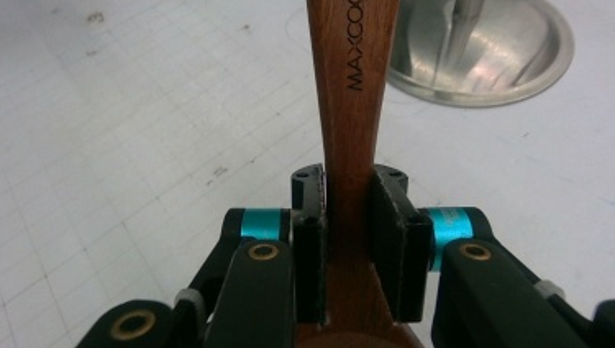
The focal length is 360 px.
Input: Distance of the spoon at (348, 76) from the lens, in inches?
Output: 3.0 in
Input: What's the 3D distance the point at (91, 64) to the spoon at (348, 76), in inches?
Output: 12.0 in
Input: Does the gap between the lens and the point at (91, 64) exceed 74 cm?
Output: no
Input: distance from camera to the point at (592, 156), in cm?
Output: 19.8 cm
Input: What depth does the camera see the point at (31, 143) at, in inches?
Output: 10.2 in
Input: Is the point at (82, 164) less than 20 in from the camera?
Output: yes
